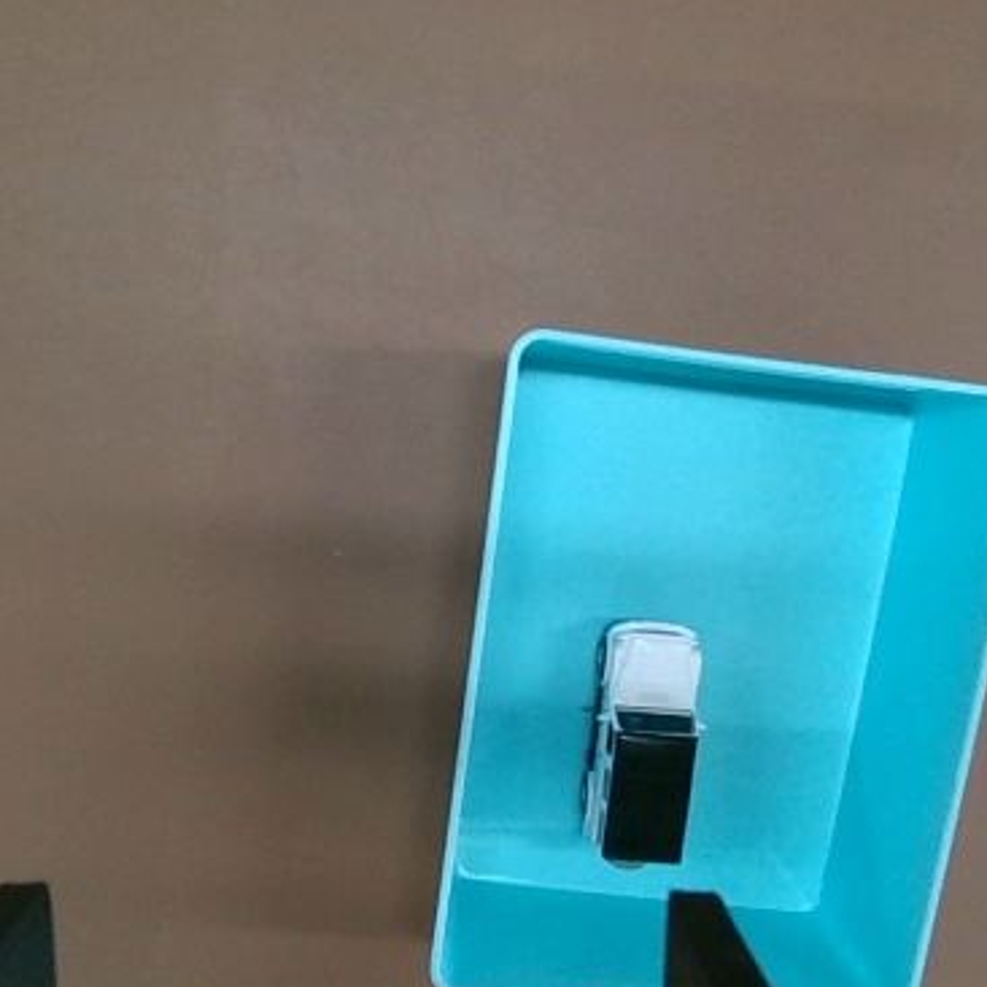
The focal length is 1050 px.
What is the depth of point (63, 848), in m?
0.594
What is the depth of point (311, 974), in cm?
61.0
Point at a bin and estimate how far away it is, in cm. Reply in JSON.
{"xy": [945, 699], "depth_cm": 50.4}
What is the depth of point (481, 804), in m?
0.593
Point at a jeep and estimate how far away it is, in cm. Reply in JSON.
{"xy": [648, 740], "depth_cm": 53.0}
